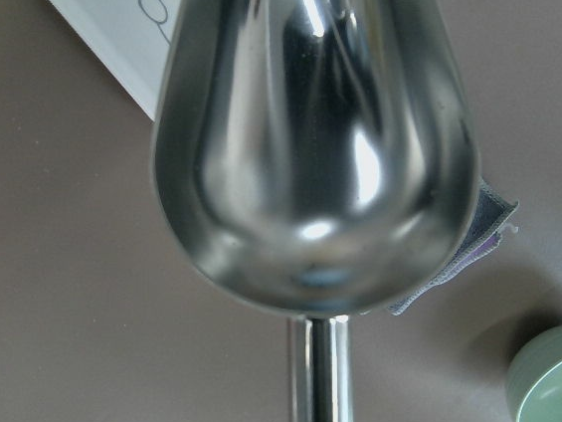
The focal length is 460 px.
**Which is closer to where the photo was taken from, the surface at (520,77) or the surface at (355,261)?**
the surface at (355,261)

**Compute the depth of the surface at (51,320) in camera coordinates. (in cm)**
34.6 cm

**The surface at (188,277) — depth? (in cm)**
34.9 cm

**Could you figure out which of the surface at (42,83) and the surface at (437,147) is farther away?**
the surface at (42,83)

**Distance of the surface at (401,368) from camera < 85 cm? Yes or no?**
yes

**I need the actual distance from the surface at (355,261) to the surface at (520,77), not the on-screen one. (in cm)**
28.1 cm

